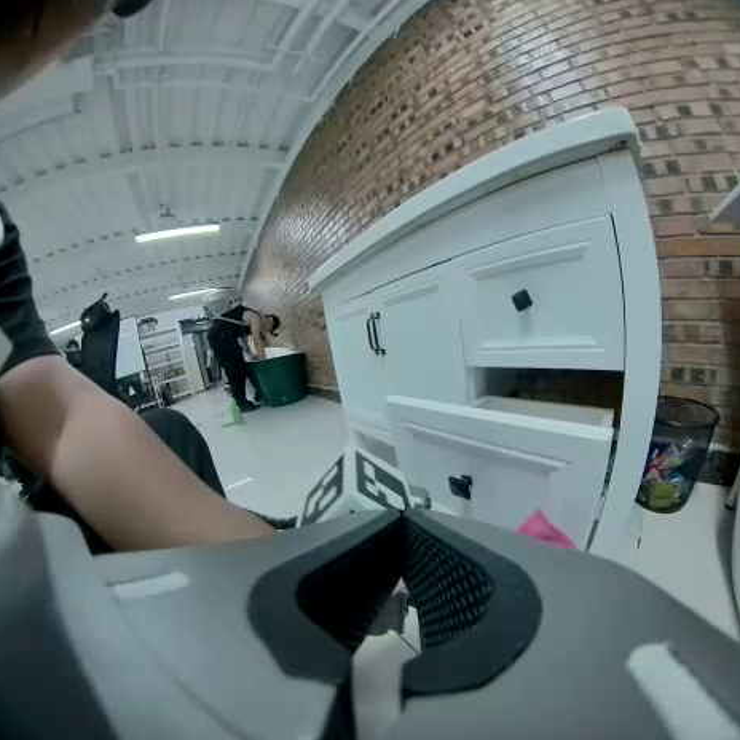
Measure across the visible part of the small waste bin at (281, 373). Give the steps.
True size: about 51.1 cm
Opposite edges: (258, 383), (305, 367)
Size in the image = sqrt((305 - 258)^2 + (383 - 367)^2) = 50 px
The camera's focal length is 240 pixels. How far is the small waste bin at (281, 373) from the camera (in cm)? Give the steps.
Distance = focal length * true size / size in the image = 240 * 51.1 / 50 = 245.3 cm
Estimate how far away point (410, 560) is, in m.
0.094
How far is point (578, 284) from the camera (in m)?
0.295
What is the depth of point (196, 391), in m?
4.319
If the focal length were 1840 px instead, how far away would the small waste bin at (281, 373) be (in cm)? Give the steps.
Distance = focal length * true size / size in the image = 1840 * 51.1 / 50 = 1880.5 cm
